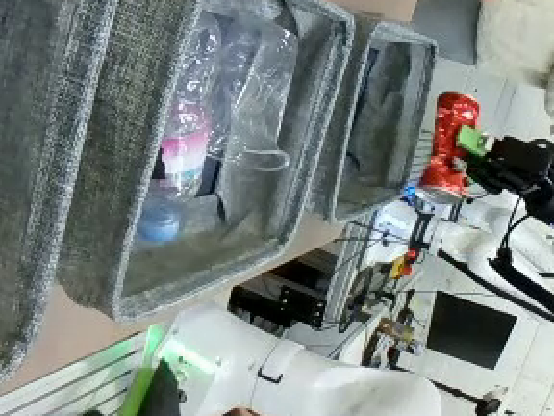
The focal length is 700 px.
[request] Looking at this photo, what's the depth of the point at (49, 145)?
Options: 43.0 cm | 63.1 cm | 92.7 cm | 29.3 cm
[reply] 29.3 cm
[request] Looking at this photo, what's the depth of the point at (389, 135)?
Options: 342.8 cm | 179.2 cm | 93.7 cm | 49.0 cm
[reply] 93.7 cm
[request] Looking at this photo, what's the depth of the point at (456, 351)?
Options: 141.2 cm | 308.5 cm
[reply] 308.5 cm
